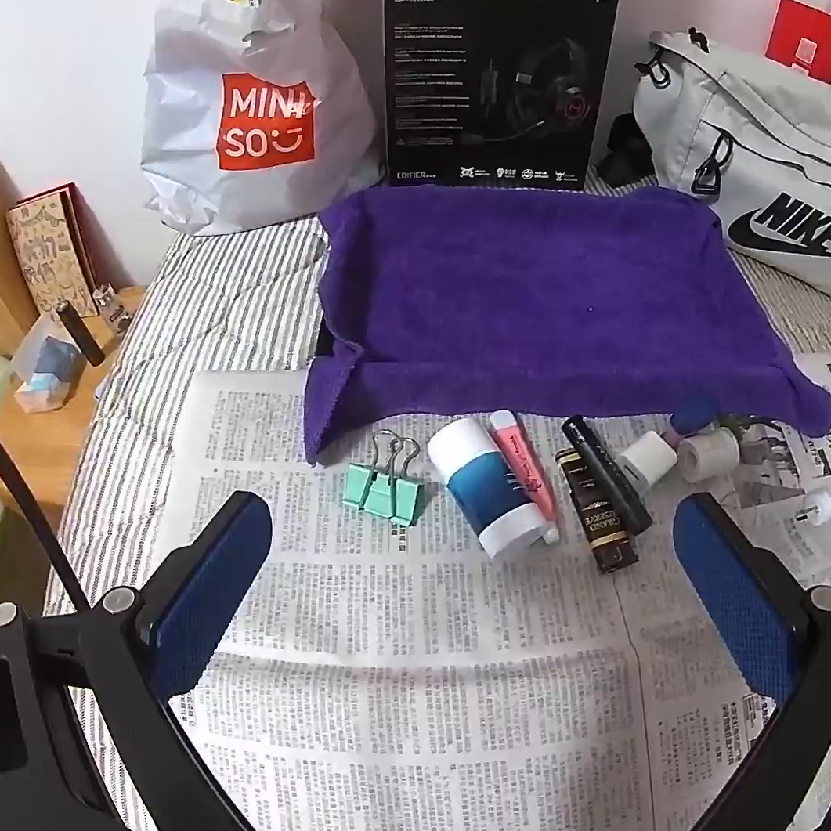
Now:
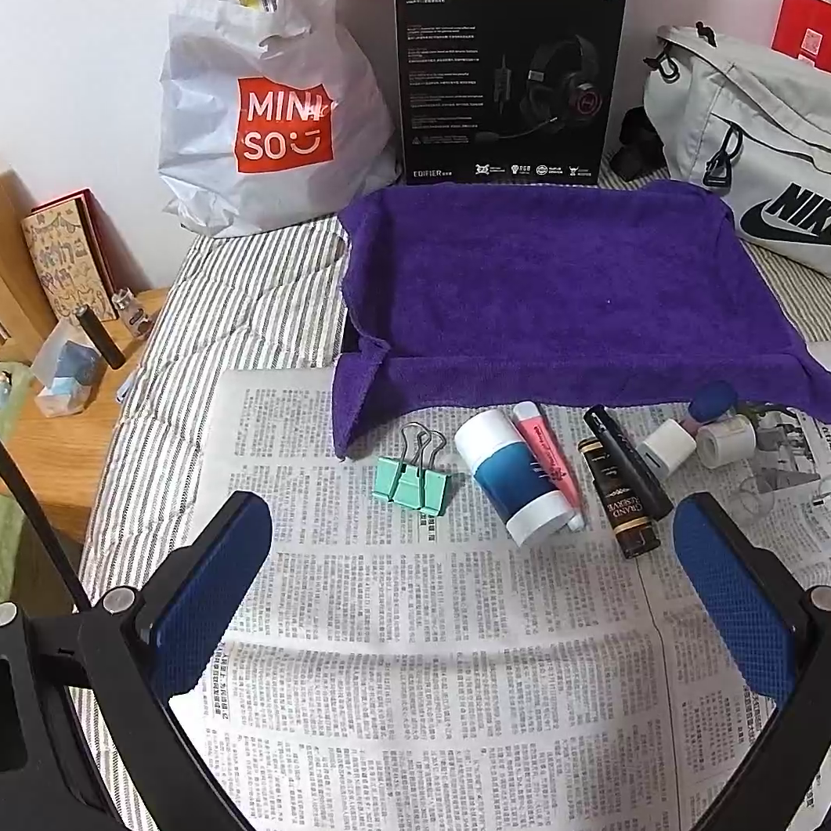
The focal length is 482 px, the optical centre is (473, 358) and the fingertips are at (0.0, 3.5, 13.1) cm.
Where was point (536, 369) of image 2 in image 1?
[514, 377]
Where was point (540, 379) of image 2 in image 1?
[518, 387]
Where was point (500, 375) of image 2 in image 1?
[476, 383]
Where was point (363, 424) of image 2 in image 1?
[335, 429]
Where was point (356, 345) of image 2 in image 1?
[330, 349]
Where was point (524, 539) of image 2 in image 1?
[497, 551]
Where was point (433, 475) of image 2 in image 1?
[405, 484]
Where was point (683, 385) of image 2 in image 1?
[664, 396]
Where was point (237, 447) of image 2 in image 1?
[208, 450]
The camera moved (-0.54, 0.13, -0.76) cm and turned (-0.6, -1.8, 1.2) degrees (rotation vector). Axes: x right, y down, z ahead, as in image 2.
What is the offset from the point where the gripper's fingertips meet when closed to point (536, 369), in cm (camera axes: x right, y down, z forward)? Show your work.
In image 1: (514, 377)
Lens distortion: small
With the camera's turn undone = (514, 377) rotated by (0.6, 1.8, -1.2) degrees = (530, 371)
Disparity in x = 530 - 536 = -6 px, too small to triangulate
Depth: about 29.0 cm
Right of the camera = (x - centre x) * depth / focal length = (536 - 473) * 29.0 / 482 = 3.8 cm
Down from the camera = (y - centre y) * depth / focal length = (369 - 358) * 29.0 / 482 = 0.7 cm
Offset = (right, down, depth) - fingertips = (3.8, 0.7, 29.0) - (0.0, 3.5, 13.1) = (3.8, -2.8, 15.9) cm
Between the fingers? no
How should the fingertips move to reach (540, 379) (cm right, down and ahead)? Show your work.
In image 1: (518, 387)
Lens distortion: small
With the camera's turn undone = (518, 387) rotated by (0.6, 1.8, -1.2) degrees = (534, 381)
Disparity in x = 534 - 540 = -6 px, too small to triangulate
Depth: about 29.5 cm
Right of the camera = (x - centre x) * depth / focal length = (540 - 473) * 29.5 / 482 = 4.1 cm
Down from the camera = (y - centre y) * depth / focal length = (379 - 358) * 29.5 / 482 = 1.3 cm
Offset = (right, down, depth) - fingertips = (4.1, 1.3, 29.5) - (0.0, 3.5, 13.1) = (4.1, -2.2, 16.4) cm
Between the fingers? no
